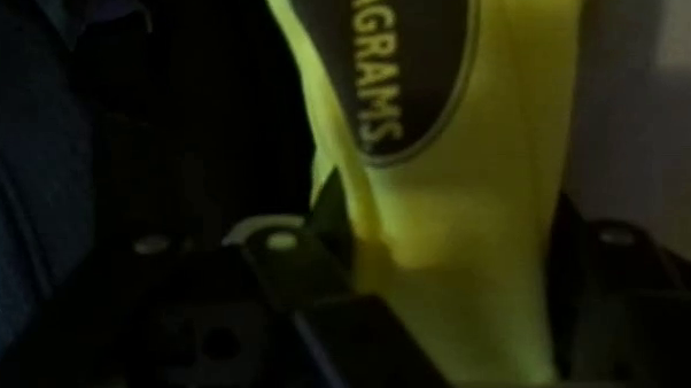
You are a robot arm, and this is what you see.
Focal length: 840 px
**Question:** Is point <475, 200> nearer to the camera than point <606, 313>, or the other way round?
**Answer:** Point <606, 313>

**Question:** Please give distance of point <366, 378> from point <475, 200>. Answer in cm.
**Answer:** 5.4 cm

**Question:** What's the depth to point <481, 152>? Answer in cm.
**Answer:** 13.5 cm

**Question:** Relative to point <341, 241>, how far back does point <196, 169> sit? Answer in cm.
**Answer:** 9.2 cm

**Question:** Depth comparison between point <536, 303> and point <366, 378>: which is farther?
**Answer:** Point <536, 303>

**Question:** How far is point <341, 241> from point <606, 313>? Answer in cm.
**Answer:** 4.5 cm

